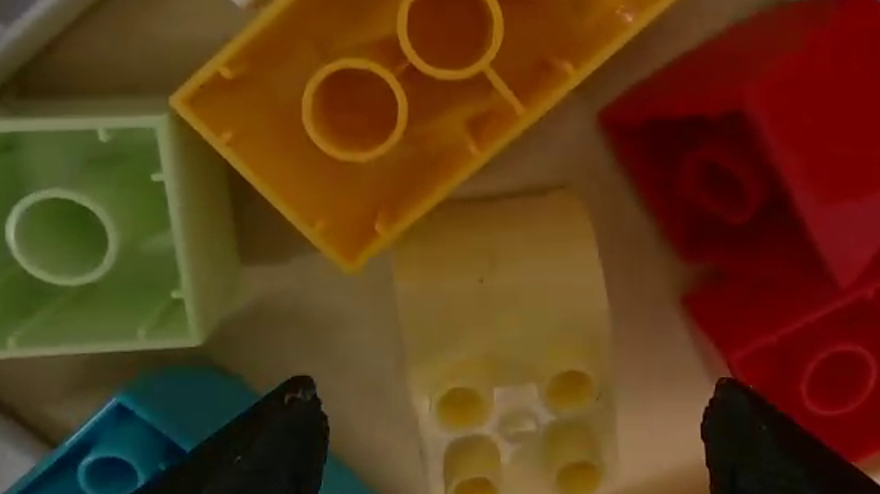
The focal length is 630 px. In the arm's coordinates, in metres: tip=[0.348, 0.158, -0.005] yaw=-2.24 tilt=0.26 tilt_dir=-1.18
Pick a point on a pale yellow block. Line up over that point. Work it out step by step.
Pale yellow block: pixel (504, 342)
Going straight down, the gripper lands at: (510, 403)
Gap right in the image ≈ -0.001 m
Gap up in the image ≈ 0.009 m
Image right, in the arm's axes = (cos(yaw), sin(yaw)) = (cos(-2.24), sin(-2.24)) = (-0.620, -0.784)
Image up, in the arm's axes = (-sin(yaw), cos(yaw)) = (0.784, -0.620)
Move = gap right × image right + gap up × image up = -0.001 × (-0.620, -0.784) + 0.009 × (0.784, -0.620) = (0.008, -0.005) m
Goal = tip + move = (0.348, 0.158) + (0.008, -0.005) = (0.356, 0.153) m
Length of the move = √(0.008² + (-0.005)²) = 0.009 m
Lined up to begin with (within 0.02 m)? 0.009 < 0.02, so yes
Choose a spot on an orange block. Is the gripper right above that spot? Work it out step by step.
Orange block: pixel (450, 26)
Going straight down, the gripper lands at: (510, 403)
Gap right in the image ≈ -0.008 m
Gap up in the image ≈ 0.057 m
Image right, in the arm's axes = (cos(yaw), sin(yaw)) = (cos(-2.24), sin(-2.24)) = (-0.620, -0.784)
Image up, in the arm's axes = (-sin(yaw), cos(yaw)) = (0.784, -0.620)
Move = gap right × image right + gap up × image up = -0.008 × (-0.620, -0.784) + 0.057 × (0.784, -0.620) = (0.050, -0.029) m
Goal = tip + move = (0.348, 0.158) + (0.050, -0.029) = (0.398, 0.129) m
Length of the move = √(0.050² + (-0.029)²) = 0.058 m
Lined up (within 0.02 m)? 0.058 ≥ 0.02, so no
